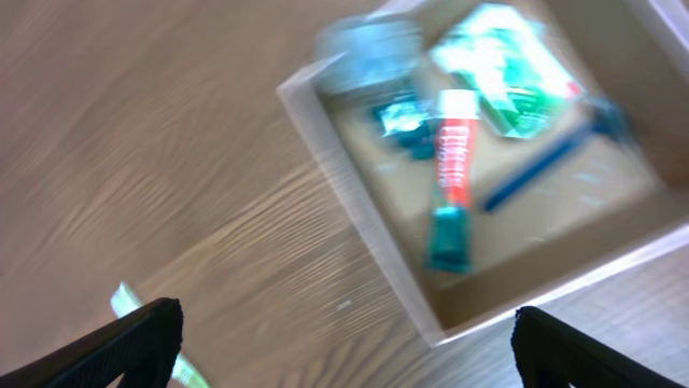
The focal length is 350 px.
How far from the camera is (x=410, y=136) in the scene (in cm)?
28.8

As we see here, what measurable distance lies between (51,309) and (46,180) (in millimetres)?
159

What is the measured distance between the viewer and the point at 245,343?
0.354 meters

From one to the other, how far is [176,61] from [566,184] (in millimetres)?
387

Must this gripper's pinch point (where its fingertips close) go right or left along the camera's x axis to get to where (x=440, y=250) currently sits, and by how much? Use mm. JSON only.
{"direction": "right", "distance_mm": 81}

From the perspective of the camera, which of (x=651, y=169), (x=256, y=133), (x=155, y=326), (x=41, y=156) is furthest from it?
(x=41, y=156)

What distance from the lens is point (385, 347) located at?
1.033ft

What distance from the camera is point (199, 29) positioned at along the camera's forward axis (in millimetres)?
356

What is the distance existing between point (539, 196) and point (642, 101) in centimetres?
9.0

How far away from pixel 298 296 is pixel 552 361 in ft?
0.921

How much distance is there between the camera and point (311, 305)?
0.333 m

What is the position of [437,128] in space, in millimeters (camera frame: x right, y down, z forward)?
(74, -53, 282)

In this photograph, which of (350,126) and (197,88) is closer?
(350,126)

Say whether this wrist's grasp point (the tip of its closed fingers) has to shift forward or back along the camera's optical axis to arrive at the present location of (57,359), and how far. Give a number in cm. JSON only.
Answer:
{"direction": "back", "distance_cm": 3.5}

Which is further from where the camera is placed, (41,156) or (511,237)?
(41,156)

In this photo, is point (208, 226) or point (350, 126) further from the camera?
point (208, 226)

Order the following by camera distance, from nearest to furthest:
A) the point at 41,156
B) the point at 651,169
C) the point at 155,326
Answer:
the point at 155,326 → the point at 651,169 → the point at 41,156

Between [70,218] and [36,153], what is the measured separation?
0.312 ft

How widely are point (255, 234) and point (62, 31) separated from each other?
0.340 meters

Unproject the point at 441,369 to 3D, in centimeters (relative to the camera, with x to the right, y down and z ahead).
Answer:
(8.4, 15.1, 30.2)

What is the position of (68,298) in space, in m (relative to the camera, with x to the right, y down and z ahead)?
(-0.335, 0.124, 0.418)

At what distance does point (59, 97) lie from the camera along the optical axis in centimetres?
41.1

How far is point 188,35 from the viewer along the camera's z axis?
0.360 m

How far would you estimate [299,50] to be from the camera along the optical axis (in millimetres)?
327

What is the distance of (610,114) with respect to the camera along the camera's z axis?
259 millimetres

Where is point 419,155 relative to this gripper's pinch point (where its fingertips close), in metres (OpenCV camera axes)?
(0.063, -0.067, 0.200)

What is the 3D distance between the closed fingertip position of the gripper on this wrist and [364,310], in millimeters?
236
